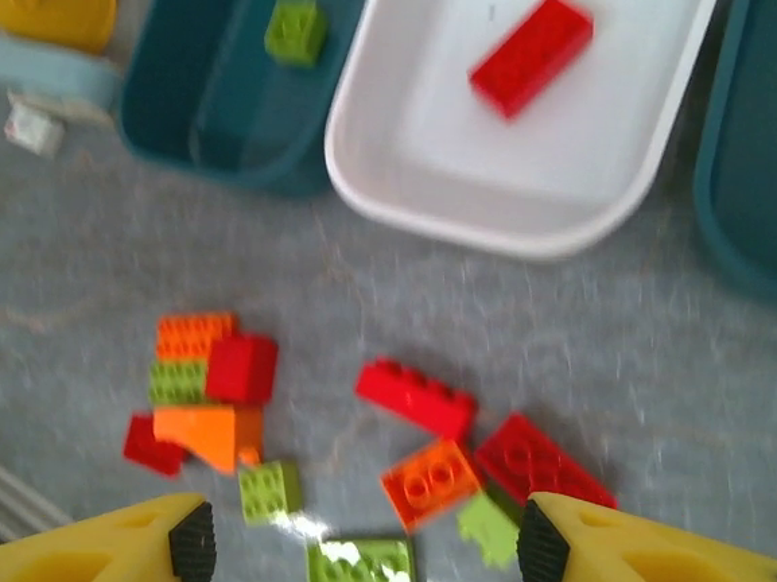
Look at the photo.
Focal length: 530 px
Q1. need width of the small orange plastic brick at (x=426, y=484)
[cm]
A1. 3.2 cm

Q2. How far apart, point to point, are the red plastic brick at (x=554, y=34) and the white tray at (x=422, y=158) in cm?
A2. 9.7 cm

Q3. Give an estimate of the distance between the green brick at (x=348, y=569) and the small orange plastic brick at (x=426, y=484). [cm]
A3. 7.4 cm

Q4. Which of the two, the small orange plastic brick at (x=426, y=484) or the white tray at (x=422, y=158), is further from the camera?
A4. the white tray

